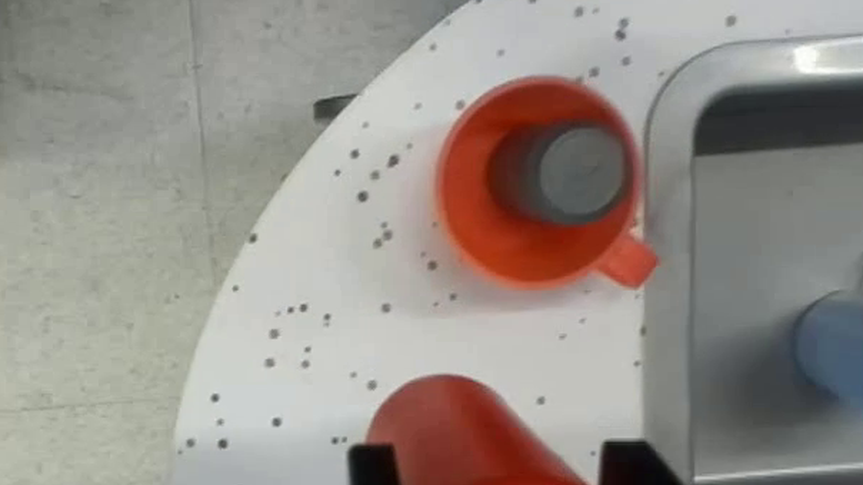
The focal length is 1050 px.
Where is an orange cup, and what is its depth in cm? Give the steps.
Pixel: (536, 255)
Opposite edges: (544, 76), (548, 286)
Span in the image = √((548 − 544)² + (286 − 76)²) = 210 px
Actual span ≈ 5.7 cm
Depth = focal length × actual span / span in the image = 1050 × 5.7 / 210 = 28.5 cm
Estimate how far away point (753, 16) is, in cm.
32.0
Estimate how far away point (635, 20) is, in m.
0.319
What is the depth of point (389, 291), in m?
0.335
